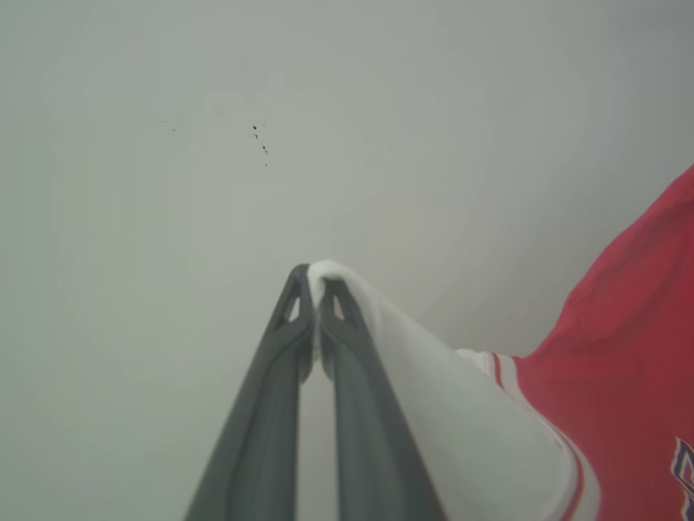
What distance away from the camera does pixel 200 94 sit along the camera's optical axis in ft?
1.291

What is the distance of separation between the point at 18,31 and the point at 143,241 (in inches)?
10.69

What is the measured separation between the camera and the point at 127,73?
1.238 feet

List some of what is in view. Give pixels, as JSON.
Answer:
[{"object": "pale wall", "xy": [84, 216]}]

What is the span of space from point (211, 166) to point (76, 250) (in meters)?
0.181

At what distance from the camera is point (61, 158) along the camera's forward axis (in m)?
0.372

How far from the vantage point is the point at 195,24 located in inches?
15.17

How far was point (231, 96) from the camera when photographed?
1.316ft

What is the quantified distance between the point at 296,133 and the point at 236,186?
9.6cm

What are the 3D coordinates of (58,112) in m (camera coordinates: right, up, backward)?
(-0.326, 0.167, -0.367)

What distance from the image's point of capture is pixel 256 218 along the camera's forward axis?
42.3 centimetres

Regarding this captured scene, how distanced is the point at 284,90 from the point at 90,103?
0.222 metres

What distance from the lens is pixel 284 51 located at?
408 mm

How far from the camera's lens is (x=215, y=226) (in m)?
0.412

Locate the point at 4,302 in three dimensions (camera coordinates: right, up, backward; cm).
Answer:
(-39.0, -4.9, -37.1)
